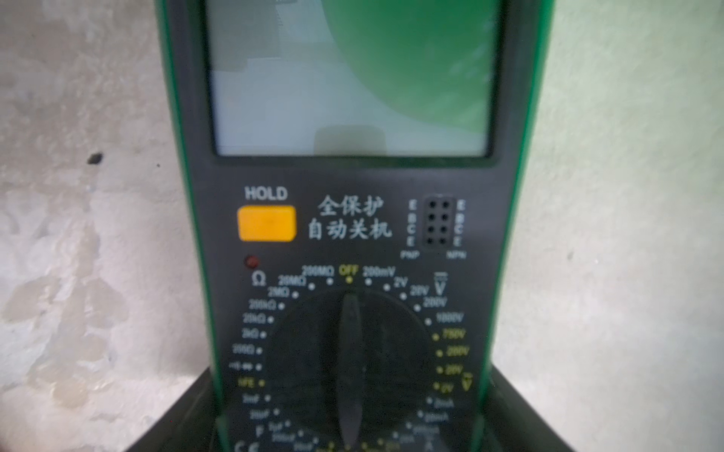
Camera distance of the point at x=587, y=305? Maybe 8.7 centimetres.
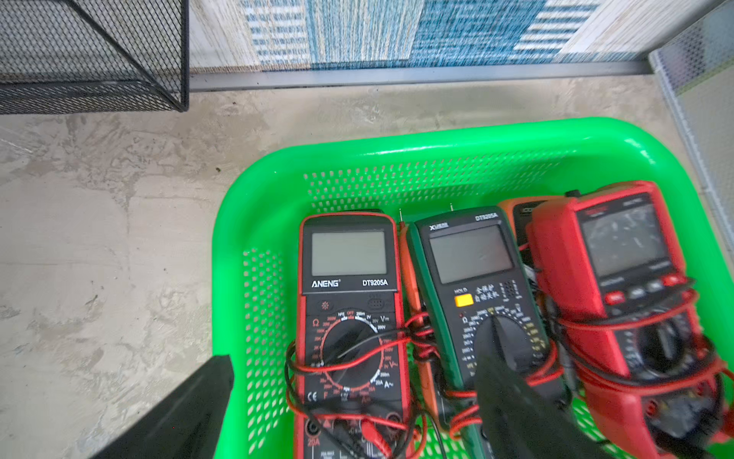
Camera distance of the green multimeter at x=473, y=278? Maybe 19.6 centimetres.
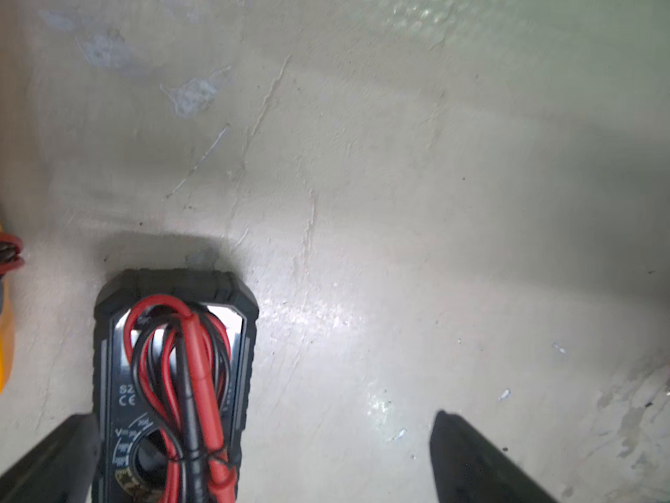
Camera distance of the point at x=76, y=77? Maybe 11.4 centimetres.
